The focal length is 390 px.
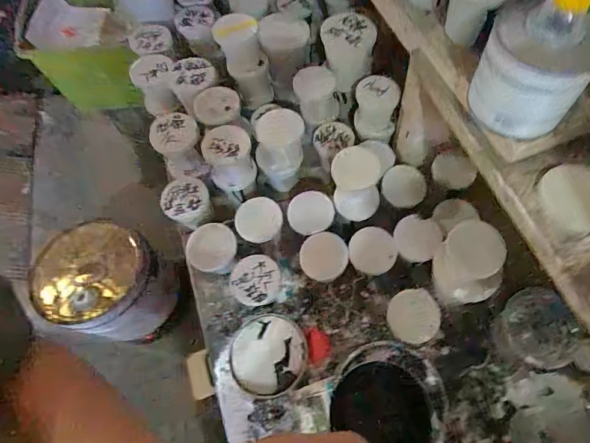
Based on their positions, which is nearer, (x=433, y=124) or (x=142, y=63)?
(x=433, y=124)

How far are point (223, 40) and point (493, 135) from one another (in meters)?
0.449

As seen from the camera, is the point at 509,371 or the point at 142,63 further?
the point at 142,63

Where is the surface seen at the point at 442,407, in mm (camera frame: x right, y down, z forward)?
(199, 247, 524)

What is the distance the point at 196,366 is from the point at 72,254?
16.12 inches

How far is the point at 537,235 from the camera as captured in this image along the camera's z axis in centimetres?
35.5

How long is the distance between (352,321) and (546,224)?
1.089 feet

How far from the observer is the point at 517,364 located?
55.2 cm

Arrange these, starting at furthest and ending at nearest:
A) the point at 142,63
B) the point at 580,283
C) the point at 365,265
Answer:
the point at 142,63, the point at 365,265, the point at 580,283

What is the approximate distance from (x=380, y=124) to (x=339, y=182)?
5.92 inches

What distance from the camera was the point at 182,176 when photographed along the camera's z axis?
64.0 centimetres

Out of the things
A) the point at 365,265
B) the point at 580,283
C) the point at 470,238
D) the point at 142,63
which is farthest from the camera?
the point at 142,63

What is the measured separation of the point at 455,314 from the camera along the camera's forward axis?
58.5 cm

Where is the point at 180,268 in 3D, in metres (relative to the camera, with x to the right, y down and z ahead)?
(-0.318, 0.129, 1.173)

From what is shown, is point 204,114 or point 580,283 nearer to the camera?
point 580,283

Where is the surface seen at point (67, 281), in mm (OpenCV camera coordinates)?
(-535, 138, 1022)

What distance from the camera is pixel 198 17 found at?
2.233ft

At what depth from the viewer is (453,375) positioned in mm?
575

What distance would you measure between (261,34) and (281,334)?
1.533 feet

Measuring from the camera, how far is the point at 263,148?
584 millimetres

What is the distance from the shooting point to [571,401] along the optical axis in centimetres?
51.7

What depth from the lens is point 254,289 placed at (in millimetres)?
579

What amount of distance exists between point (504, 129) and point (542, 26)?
10.2 centimetres
